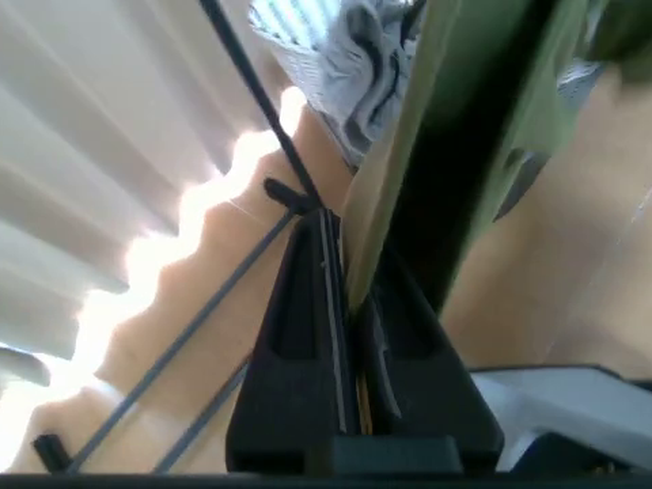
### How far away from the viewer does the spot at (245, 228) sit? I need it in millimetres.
Depth: 1057 mm.

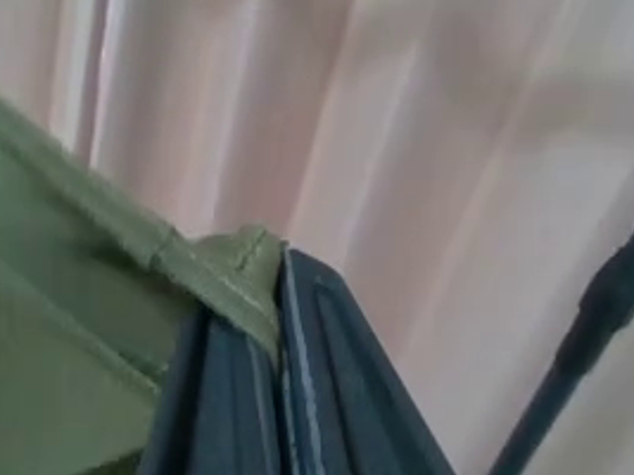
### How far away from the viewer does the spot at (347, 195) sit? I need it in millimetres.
Depth: 903 mm.

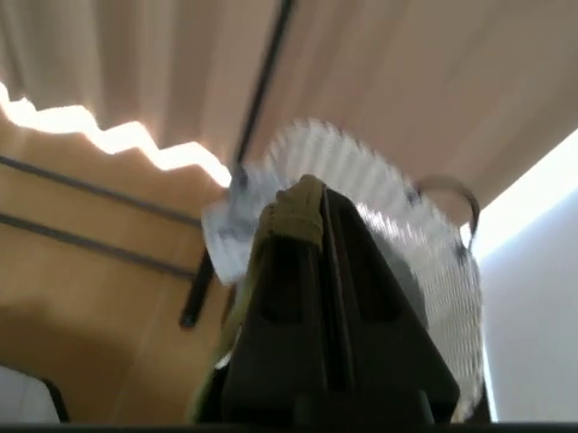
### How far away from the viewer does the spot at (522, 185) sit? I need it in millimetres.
Depth: 1013 mm.

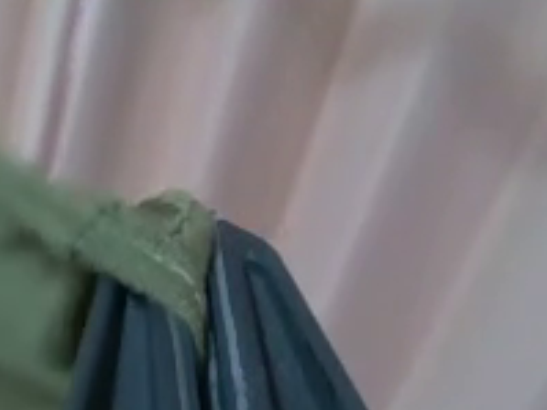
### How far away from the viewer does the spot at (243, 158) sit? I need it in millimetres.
Depth: 920 mm.

